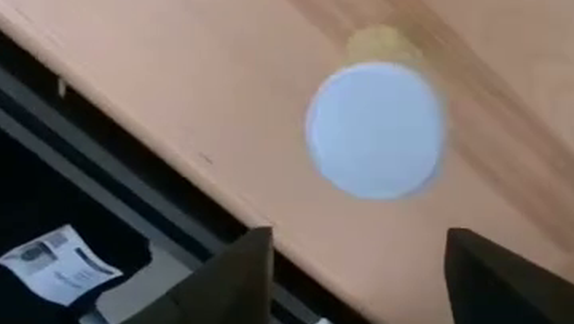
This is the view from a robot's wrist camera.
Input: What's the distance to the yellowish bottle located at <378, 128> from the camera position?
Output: approximately 3.7 in
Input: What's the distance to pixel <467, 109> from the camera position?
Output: approximately 6.2 in
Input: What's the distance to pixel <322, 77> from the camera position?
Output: approximately 6.3 in
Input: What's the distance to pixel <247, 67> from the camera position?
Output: approximately 6.4 in
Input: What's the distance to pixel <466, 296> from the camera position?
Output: approximately 3.6 in
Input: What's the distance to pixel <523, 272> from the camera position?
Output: approximately 3.2 in
